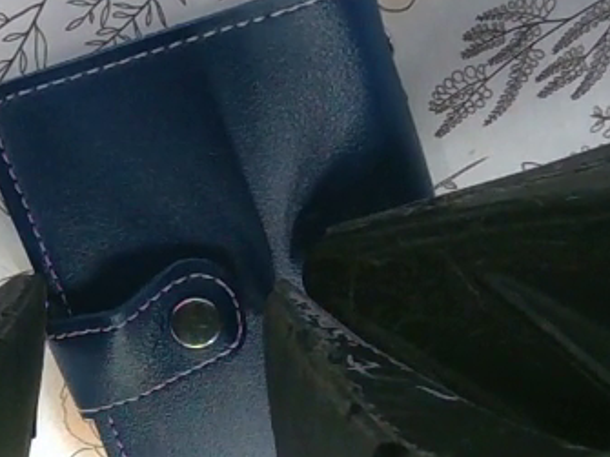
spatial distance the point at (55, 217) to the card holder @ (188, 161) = 3 cm.
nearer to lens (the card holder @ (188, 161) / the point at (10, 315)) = The point at (10, 315).
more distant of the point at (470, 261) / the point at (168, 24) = The point at (168, 24).
